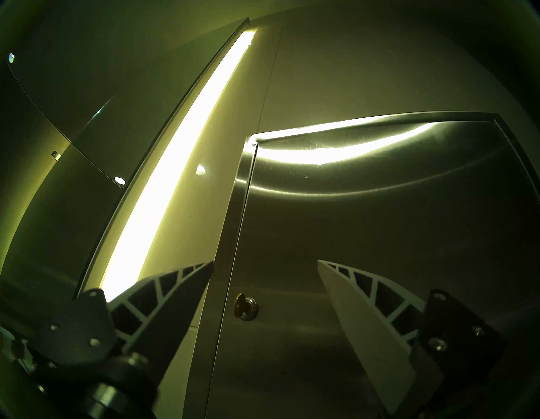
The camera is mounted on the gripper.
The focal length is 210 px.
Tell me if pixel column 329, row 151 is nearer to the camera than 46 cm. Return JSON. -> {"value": true}
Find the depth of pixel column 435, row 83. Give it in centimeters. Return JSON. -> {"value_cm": 31.3}
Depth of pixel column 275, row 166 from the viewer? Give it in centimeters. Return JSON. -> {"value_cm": 30.0}
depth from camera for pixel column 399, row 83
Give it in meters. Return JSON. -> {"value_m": 0.338}
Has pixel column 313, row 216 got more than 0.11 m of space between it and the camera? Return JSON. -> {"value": true}
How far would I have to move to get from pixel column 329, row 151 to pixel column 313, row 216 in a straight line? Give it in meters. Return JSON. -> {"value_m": 0.107}
